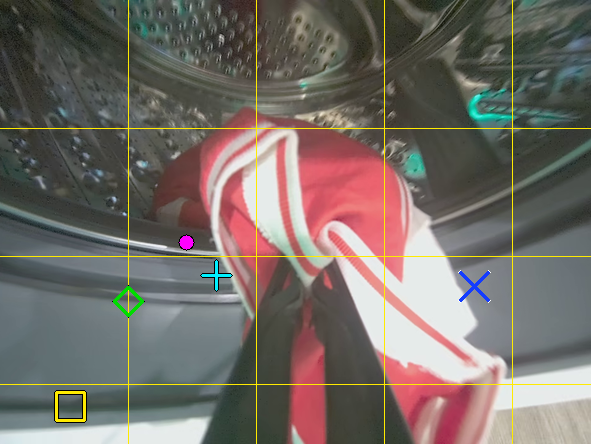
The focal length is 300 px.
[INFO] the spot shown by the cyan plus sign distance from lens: 0.212 meters.
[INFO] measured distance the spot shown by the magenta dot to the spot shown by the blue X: 0.186 meters.
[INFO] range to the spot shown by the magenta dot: 0.223 meters.
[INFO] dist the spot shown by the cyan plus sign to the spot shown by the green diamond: 0.054 meters.
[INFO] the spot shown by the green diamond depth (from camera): 0.177 meters.
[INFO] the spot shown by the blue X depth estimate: 0.156 meters.
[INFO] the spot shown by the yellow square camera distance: 0.140 meters.
